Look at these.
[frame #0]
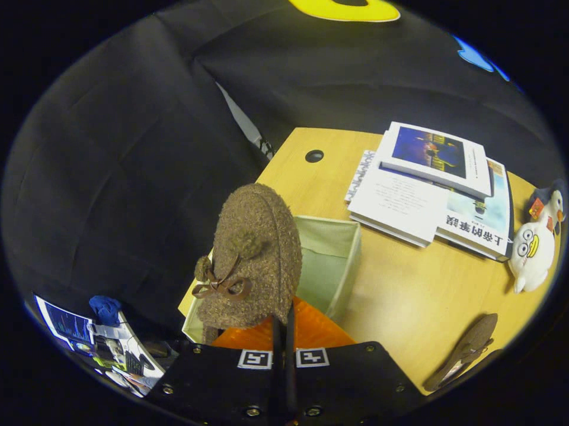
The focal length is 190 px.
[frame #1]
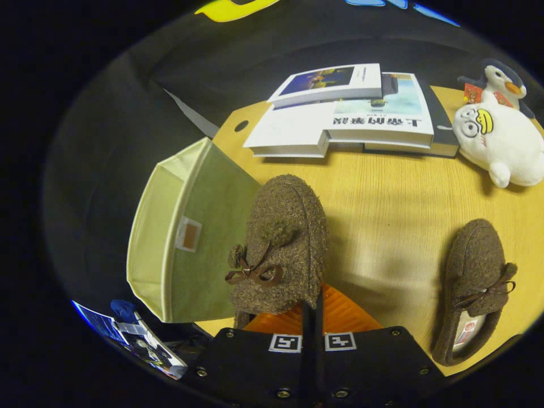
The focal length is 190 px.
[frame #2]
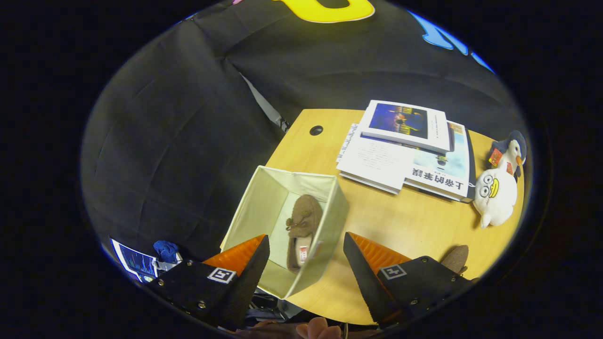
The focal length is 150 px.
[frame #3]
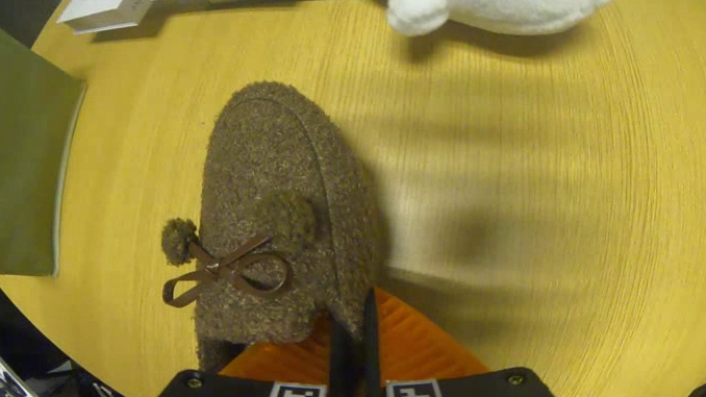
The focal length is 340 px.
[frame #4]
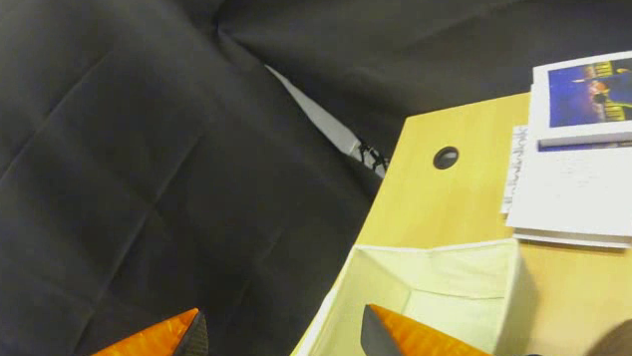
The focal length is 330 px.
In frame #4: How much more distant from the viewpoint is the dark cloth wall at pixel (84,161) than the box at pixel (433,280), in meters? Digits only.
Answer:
0.333
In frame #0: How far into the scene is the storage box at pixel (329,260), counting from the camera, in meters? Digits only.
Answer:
0.375
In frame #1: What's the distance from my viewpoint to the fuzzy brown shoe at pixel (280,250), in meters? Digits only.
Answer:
0.123
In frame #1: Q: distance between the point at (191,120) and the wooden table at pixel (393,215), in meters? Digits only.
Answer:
1.138
